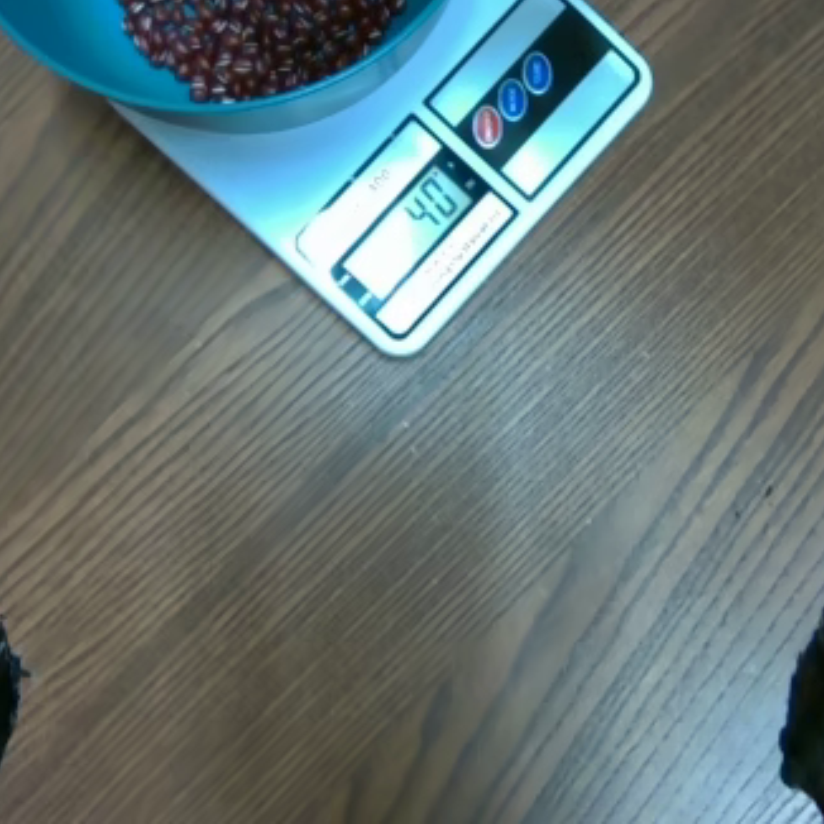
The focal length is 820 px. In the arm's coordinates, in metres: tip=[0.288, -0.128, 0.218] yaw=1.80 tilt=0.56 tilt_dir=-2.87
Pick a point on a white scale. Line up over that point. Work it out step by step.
White scale: pixel (393, 195)
Spot straight below the gripper: (427, 520)
Gap right in the image: about -0.014 m
Gap up in the image: about 0.122 m
Image right, in the arm's axes = (cos(yaw), sin(yaw)) = (cos(1.80), sin(1.80)) = (-0.227, 0.974)
Image up, in the arm's axes = (-sin(yaw), cos(yaw)) = (-0.974, -0.227)
Move = gap right * image right + gap up * image up = -0.014 * (-0.227, 0.974) + 0.122 * (-0.974, -0.227) = (-0.116, -0.041) m
Target = tip + move = (0.288, -0.128) + (-0.116, -0.041) = (0.172, -0.169) m
Distance to move = sqrt((-0.116)^2 + (-0.041)^2) = 0.123 m
Lined up already (within 0.02 m)? 0.123 >= 0.02, so no
